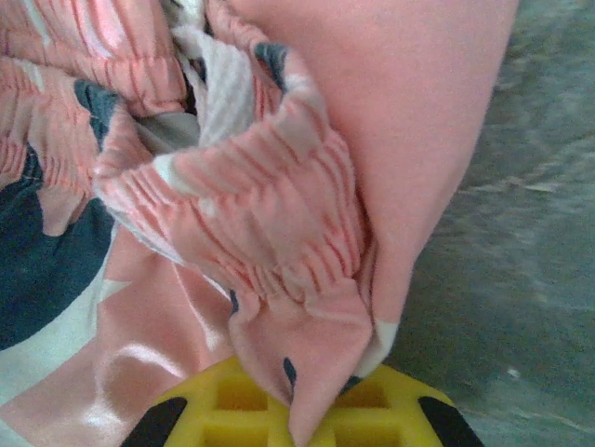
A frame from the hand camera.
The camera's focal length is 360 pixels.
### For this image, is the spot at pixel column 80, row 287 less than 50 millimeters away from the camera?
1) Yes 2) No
2) No

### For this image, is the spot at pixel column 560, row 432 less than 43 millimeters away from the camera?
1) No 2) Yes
1) No

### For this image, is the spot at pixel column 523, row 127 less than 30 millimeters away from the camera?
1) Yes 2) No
2) No

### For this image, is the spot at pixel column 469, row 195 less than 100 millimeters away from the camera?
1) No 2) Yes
2) Yes

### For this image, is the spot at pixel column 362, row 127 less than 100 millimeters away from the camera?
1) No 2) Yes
2) Yes

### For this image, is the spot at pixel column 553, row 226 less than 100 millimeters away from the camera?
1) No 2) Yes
2) Yes

